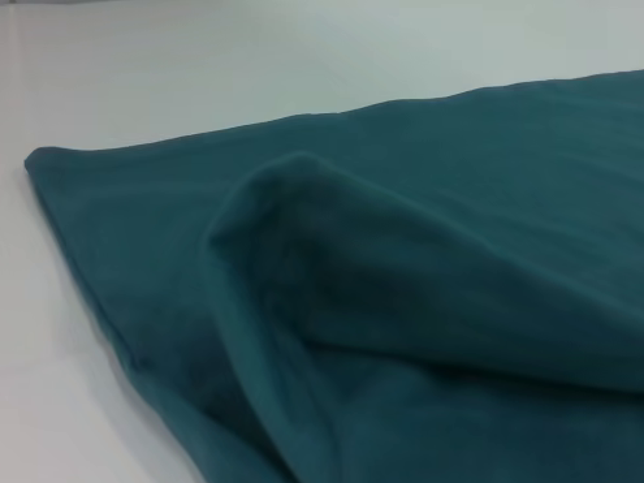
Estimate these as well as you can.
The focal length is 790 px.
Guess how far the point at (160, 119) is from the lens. Around 552 millimeters.
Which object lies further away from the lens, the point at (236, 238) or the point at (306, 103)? The point at (306, 103).
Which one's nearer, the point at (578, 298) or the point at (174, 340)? The point at (578, 298).
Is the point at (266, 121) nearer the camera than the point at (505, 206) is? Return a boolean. False
